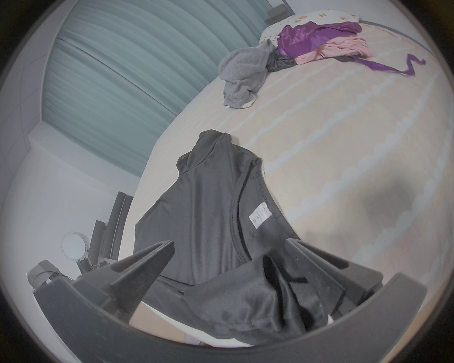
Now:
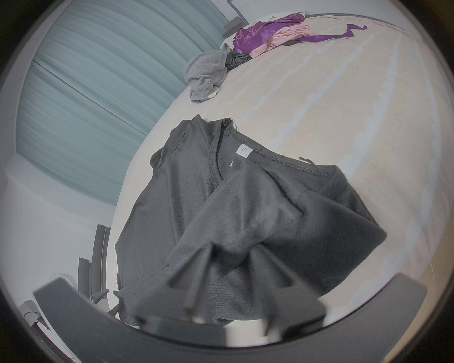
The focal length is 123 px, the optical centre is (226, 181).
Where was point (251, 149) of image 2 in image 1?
[270, 213]
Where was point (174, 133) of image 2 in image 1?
[203, 141]
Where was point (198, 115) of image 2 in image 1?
[228, 135]
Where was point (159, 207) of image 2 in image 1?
[181, 216]
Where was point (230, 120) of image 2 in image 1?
[260, 161]
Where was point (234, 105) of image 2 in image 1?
[268, 136]
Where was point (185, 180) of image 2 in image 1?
[208, 206]
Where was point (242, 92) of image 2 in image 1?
[280, 119]
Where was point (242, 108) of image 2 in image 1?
[276, 147]
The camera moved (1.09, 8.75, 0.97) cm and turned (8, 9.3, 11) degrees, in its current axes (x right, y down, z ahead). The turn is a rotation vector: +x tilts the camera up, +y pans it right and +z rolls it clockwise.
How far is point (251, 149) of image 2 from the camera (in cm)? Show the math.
Match in image 1: (270, 213)
Lens distortion: small
Without the rotation = (270, 213) rotated by (-8, -9.3, -11) degrees = (257, 223)
Parallax in y = 223 - 149 = 74 px
Pixels from centre = 223 - 181 = 42 px
Depth = (focal length × move down - pixels from centre × move ahead) / parallax = (123 × 8.75 - 42 × 0.97) / 74 = (1076.25 - 40.74) / 74 = 1035.51 / 74 = 14.0 cm
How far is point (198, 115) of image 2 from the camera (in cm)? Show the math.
Match in image 1: (228, 135)
Lens distortion: too large to triangulate
Depth ≈ 24.4 cm
